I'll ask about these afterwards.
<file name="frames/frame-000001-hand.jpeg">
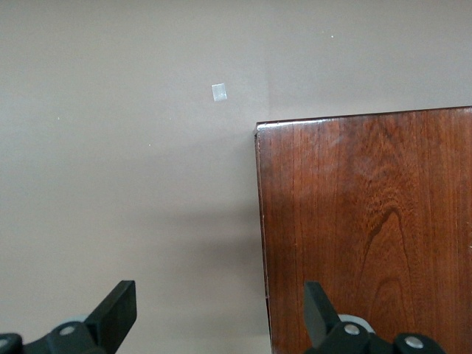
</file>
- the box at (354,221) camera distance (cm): 35
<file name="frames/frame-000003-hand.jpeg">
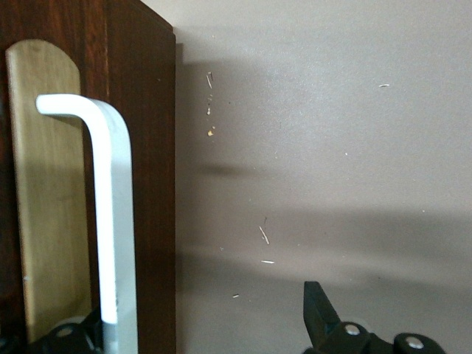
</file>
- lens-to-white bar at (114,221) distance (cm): 11
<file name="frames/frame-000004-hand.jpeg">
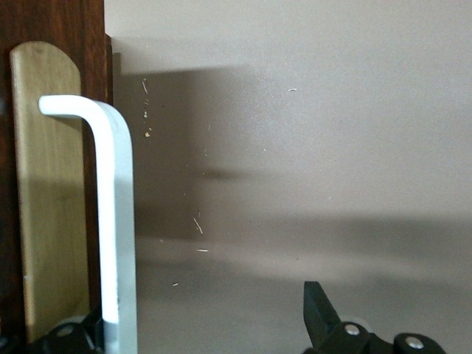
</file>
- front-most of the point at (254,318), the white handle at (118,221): white handle at (118,221)
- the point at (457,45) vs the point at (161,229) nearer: point at (457,45)
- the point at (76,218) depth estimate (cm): 13
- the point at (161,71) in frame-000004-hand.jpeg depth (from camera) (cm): 27
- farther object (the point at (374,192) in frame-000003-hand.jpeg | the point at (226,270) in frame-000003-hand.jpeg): point at (226,270) in frame-000003-hand.jpeg
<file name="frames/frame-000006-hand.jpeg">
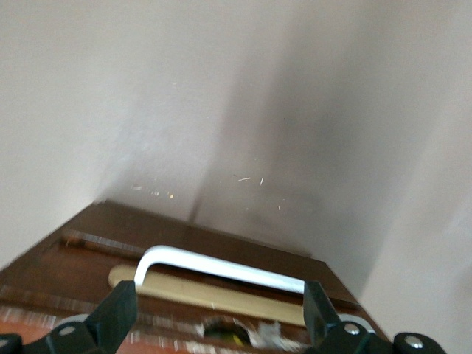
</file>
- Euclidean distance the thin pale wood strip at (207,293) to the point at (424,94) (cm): 39
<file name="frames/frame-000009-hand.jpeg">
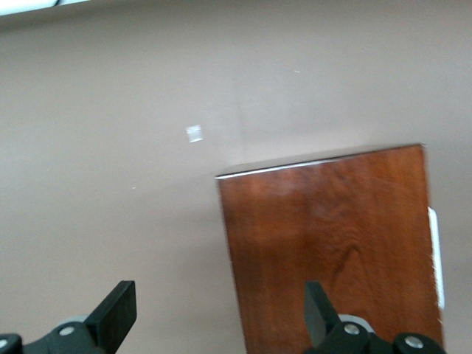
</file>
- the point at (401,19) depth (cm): 52
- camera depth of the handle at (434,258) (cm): 36
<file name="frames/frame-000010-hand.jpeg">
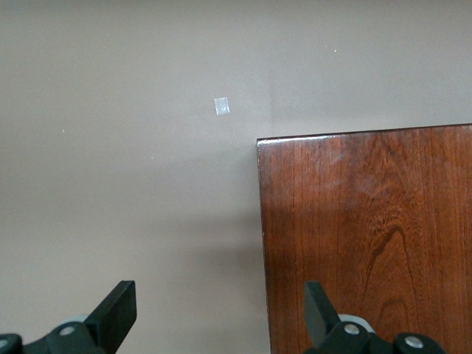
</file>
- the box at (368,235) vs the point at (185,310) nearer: box at (368,235)
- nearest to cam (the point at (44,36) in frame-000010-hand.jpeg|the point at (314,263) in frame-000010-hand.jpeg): point at (314,263) in frame-000010-hand.jpeg
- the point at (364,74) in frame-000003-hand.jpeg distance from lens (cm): 21
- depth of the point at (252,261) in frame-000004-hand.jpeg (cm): 26
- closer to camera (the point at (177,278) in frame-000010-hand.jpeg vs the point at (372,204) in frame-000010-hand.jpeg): point at (372,204) in frame-000010-hand.jpeg
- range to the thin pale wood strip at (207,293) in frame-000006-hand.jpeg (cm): 24
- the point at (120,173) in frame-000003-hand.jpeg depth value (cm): 11
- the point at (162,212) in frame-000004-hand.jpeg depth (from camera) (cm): 28
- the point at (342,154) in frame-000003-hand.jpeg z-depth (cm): 22
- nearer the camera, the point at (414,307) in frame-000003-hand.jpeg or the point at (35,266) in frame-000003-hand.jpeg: point at (35,266) in frame-000003-hand.jpeg
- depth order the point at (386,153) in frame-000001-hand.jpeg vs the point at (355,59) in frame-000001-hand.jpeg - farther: point at (355,59) in frame-000001-hand.jpeg
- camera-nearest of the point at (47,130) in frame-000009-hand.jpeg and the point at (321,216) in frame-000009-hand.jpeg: point at (321,216) in frame-000009-hand.jpeg
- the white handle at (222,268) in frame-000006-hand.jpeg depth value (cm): 26
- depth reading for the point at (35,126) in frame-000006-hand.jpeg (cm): 35
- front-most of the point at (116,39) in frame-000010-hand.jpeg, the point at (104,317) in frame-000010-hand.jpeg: point at (104,317) in frame-000010-hand.jpeg
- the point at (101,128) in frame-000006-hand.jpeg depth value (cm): 35
